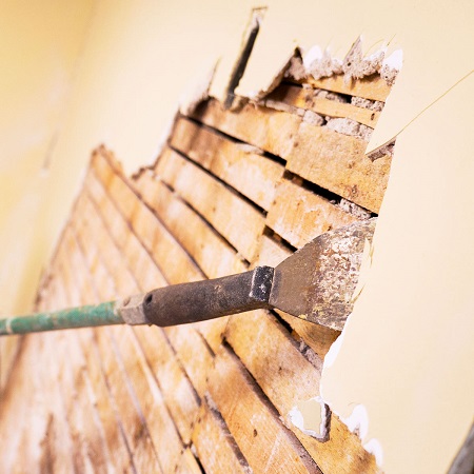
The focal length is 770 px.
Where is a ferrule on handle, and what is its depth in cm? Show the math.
Pixel: (200, 299)
Opposite edges: (120, 314), (271, 285)
Size in the image = sqrt((271 - 120)^2 + (314 - 285)^2) = 154 px
Real size: about 13.7 cm
Depth = focal length * real size / size in the image = 770 * 13.7 / 154 = 68.5 cm
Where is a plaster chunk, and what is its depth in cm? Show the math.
Pixel: (311, 417)
Opposite edges: (296, 403), (328, 432)
Size in the image = sqrt((328 - 296)^2 + (432 - 403)^2) = 43 px
Real size: about 3.6 cm
Depth = focal length * real size / size in the image = 770 * 3.6 / 43 = 64.5 cm
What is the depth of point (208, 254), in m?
0.911
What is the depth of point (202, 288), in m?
0.686
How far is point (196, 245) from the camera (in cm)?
95.0
